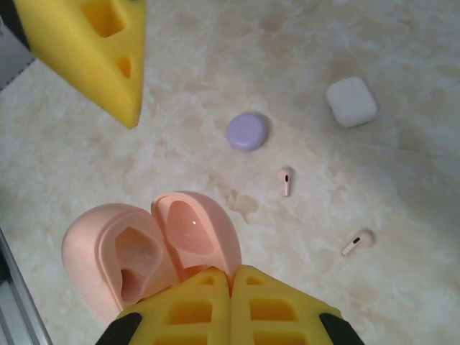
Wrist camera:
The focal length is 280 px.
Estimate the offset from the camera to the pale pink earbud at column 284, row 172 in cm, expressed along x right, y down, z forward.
(6.2, -0.3, 31.9)
